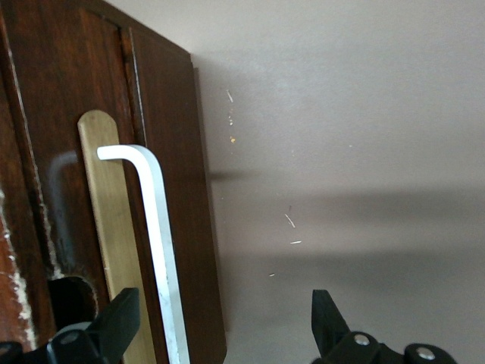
Prompt: Robot, how far forward along the tool axis is the handle at (x=155, y=228) from your fingertips?
Response: 5 mm

Prompt: The gripper needs to line up with the handle at (x=155, y=228); what side-to-side move does that take?
Response: 40 mm to the left

Prompt: The handle at (x=155, y=228): how far above or below the gripper axis, as the wrist camera sees it?
Response: 37 mm up

